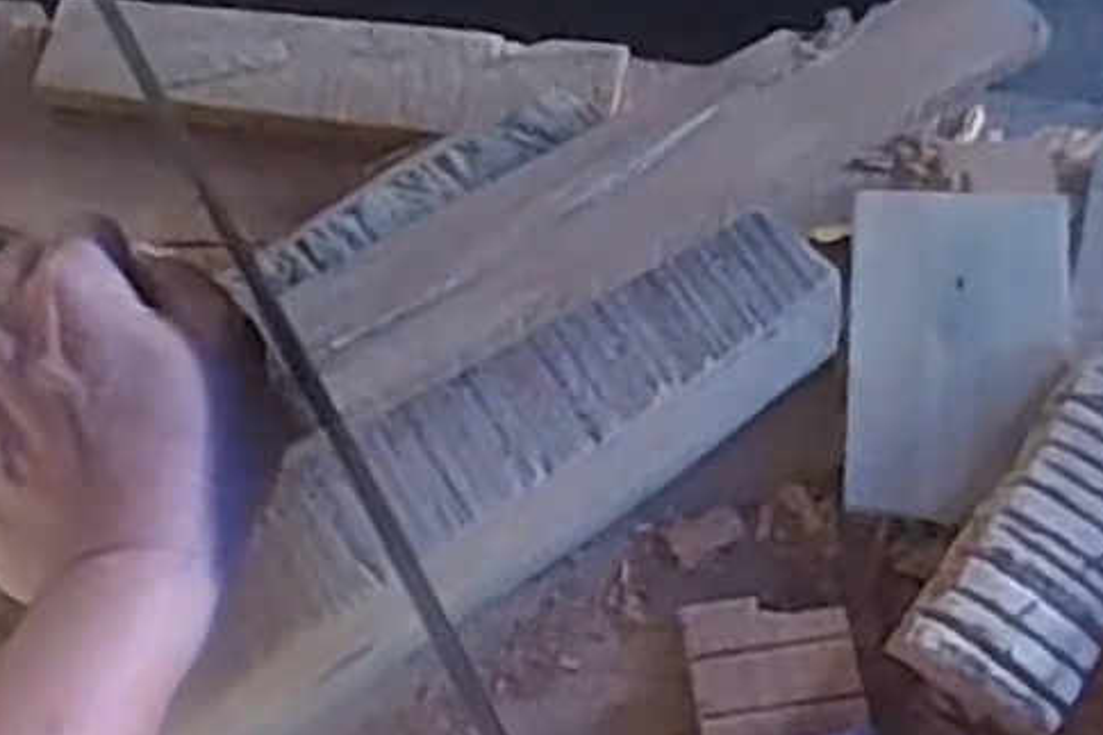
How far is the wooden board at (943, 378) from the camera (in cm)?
49.2
